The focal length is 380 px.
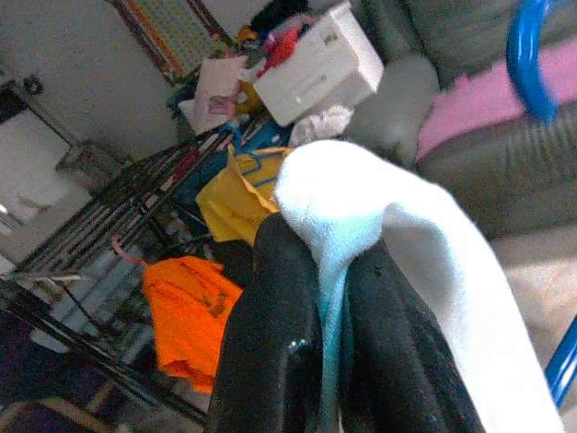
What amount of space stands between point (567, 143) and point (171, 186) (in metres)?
0.895

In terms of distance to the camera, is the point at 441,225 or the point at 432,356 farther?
the point at 441,225

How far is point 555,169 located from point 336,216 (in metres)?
1.021

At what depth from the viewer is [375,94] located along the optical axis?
3.991 feet

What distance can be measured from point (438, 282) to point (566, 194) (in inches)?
41.91

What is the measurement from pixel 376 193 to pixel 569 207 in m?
1.131

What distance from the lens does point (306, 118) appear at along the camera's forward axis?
3.975 ft

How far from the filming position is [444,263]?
0.289 ft

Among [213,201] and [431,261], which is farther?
[213,201]

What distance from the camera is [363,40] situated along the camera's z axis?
1.316 meters

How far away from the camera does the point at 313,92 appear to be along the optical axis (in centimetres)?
121.6

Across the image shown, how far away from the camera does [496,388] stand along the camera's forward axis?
0.092 m

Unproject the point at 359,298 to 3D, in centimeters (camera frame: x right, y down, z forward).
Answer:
(1.2, 1.4, 6.4)

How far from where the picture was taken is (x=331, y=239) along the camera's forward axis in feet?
0.222

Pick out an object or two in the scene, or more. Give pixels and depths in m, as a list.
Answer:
- white cloth (400, 243): 0.089 m

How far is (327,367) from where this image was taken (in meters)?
0.069

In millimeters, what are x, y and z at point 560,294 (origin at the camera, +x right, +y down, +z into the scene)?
(691, 197, 926)

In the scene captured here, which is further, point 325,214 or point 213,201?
point 213,201
